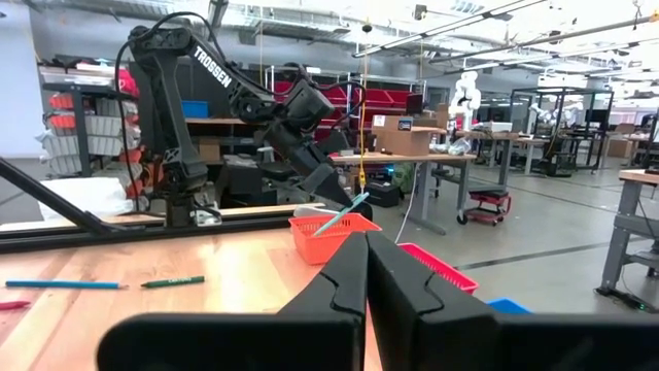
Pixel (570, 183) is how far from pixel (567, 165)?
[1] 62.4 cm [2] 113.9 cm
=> 1
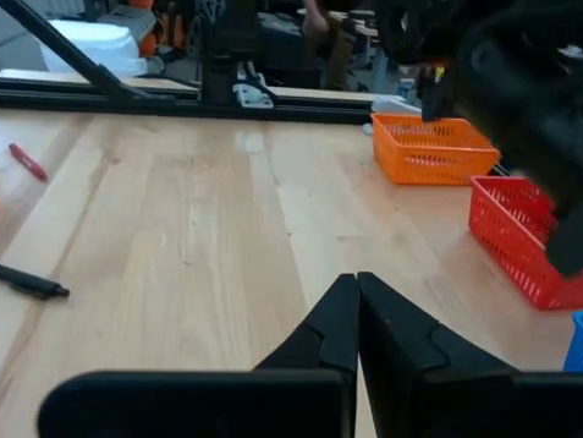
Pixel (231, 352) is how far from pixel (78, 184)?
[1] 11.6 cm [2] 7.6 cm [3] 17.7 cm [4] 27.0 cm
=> 4
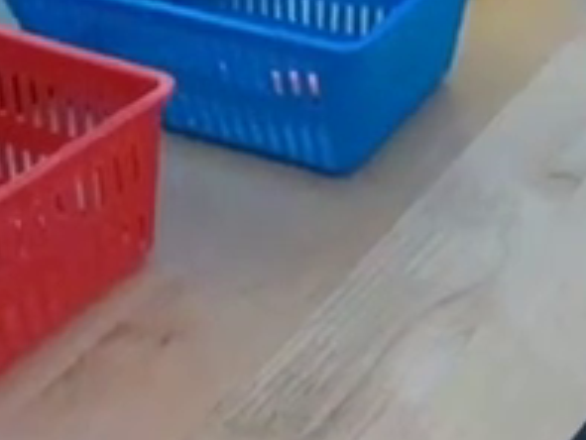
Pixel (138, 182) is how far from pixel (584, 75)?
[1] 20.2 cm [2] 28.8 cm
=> 1
